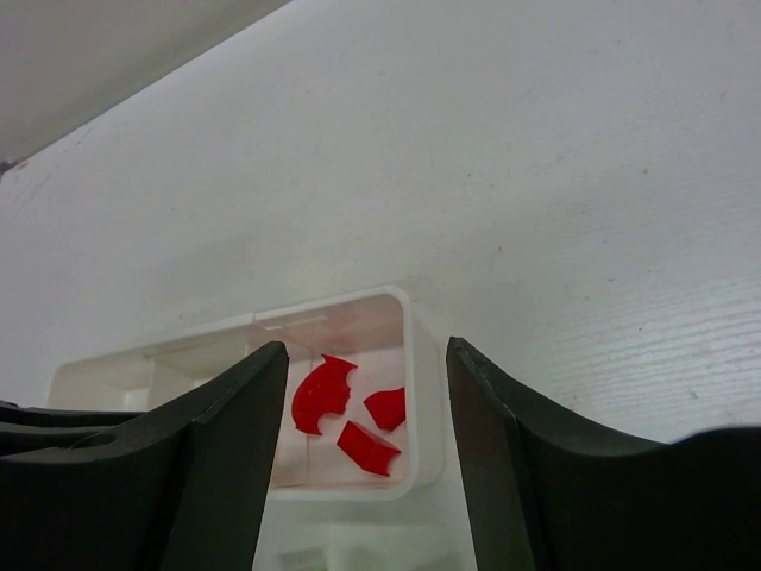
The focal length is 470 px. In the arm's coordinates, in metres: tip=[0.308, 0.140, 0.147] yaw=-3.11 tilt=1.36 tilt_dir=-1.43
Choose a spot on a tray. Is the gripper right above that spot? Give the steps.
Tray: pixel (422, 394)
Going straight down, the gripper lands at: (488, 416)
Error right in the picture ≈ -0.018 m
Error up in the picture ≈ 0.005 m
Picture right, in the arm's axes = (cos(yaw), sin(yaw)) = (cos(-3.11), sin(-3.11)) = (-1.000, -0.032)
Picture up, in the arm's axes = (-sin(yaw), cos(yaw)) = (0.032, -1.000)
Move = error right · picture right + error up · picture up = -0.018 · (-1.000, -0.032) + 0.005 · (0.032, -1.000) = (0.018, -0.004) m
Goal = tip + move = (0.308, 0.140) + (0.018, -0.004) = (0.326, 0.136) m
Distance to move = √(0.018² + (-0.004)²) = 0.018 m
Lined up (within 0.02 m)? 0.018 < 0.02, so yes
